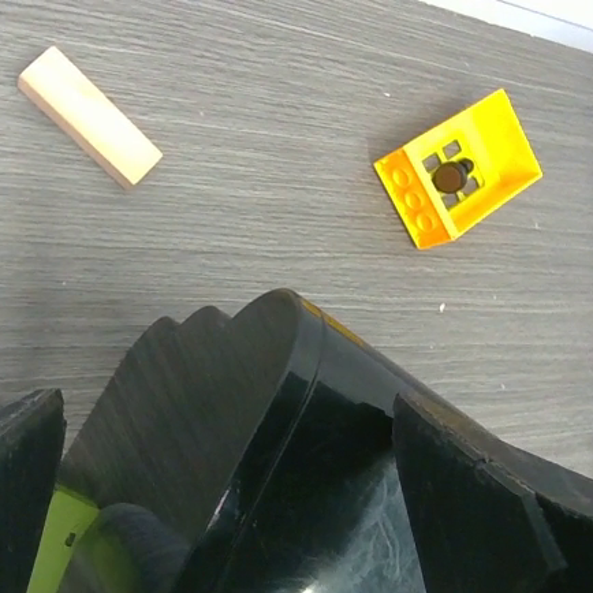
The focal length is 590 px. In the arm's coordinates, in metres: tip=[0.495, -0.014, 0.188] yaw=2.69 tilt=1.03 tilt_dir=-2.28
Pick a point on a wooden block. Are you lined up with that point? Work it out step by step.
Wooden block: at (55, 85)
Spot straight below the gripper: (225, 402)
Error right in the picture ≈ -0.031 m
Error up in the picture ≈ 0.153 m
Picture right, in the arm's axes = (cos(yaw), sin(yaw)) = (cos(2.69), sin(2.69)) = (-0.900, 0.436)
Picture up, in the arm's axes = (-sin(yaw), cos(yaw)) = (-0.436, -0.900)
Move = error right × picture right + error up × picture up = -0.031 × (-0.900, 0.436) + 0.153 × (-0.436, -0.900) = (-0.039, -0.151) m
New position = tip + move = (0.495, -0.014) + (-0.039, -0.151) = (0.456, -0.165) m
Distance to move = √((-0.039)² + (-0.151)²) = 0.156 m
Lined up (within 0.02 m)? 0.156 ≥ 0.02, so no
